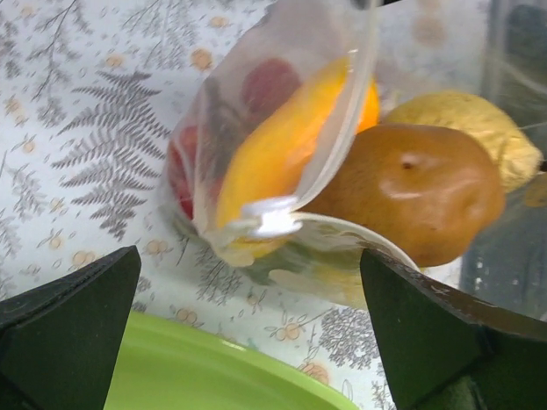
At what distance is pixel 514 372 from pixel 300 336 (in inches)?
10.35

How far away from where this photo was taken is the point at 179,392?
0.936ft

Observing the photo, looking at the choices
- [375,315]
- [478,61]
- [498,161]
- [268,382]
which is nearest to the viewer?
[375,315]

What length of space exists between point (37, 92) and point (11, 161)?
0.221 ft

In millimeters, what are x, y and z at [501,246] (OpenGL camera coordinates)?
(212, -39, -359)

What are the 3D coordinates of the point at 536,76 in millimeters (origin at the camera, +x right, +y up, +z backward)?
(269, 131, -399)

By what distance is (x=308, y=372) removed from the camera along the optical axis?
30.7 centimetres

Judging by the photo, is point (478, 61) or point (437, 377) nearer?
point (437, 377)

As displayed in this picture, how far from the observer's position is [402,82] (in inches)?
15.22

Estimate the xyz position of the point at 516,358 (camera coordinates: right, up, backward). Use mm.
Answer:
(40, -25, -63)

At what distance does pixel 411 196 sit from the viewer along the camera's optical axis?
14.9 cm

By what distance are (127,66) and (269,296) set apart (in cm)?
24.6

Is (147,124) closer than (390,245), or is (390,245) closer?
(390,245)

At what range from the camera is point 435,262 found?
0.162m

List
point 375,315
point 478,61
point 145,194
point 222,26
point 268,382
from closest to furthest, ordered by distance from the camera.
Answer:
point 375,315 → point 268,382 → point 145,194 → point 222,26 → point 478,61

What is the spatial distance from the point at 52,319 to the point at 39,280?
0.251 metres

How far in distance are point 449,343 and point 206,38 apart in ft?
1.165

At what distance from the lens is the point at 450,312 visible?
0.085 meters

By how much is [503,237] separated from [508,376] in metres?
0.344

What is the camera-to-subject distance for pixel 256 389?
0.293 metres

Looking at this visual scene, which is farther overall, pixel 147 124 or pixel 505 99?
pixel 505 99

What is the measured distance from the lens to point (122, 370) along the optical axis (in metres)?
0.282

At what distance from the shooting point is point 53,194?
0.307 m
